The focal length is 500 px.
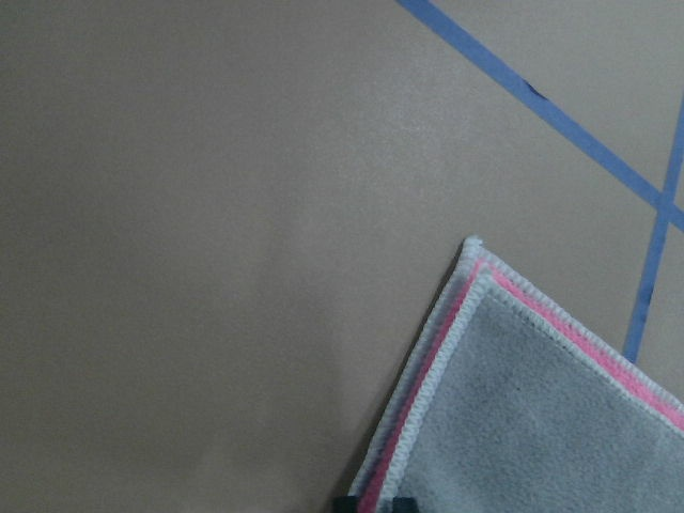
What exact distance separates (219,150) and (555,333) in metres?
0.151

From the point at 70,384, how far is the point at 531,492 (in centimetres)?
17.0

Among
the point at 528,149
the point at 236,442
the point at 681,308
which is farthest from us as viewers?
the point at 681,308

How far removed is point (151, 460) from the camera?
143 mm

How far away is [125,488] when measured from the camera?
0.140m

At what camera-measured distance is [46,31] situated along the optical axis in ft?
0.458

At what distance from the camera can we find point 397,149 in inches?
7.29

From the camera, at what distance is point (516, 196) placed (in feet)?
0.680

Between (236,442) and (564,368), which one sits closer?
(236,442)

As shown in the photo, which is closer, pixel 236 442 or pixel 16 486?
pixel 16 486

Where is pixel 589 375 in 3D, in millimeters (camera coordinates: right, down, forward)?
(106, 50, 212)

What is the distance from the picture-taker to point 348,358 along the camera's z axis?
0.559ft

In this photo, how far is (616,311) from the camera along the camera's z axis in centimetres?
22.8

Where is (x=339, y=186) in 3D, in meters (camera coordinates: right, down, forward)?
(-0.001, -0.025, 0.174)

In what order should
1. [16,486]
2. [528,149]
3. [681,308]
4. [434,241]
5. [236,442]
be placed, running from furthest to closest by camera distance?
[681,308], [528,149], [434,241], [236,442], [16,486]

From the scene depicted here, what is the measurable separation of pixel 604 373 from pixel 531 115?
116 mm

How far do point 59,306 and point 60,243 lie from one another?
0.017m

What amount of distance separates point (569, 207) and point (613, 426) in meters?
0.098

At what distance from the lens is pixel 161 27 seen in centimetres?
15.3

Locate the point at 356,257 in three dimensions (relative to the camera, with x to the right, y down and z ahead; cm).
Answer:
(0.5, -0.1, 17.5)

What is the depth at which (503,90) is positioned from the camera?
0.687 feet

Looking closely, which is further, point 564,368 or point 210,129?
point 564,368

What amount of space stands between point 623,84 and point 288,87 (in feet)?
0.577
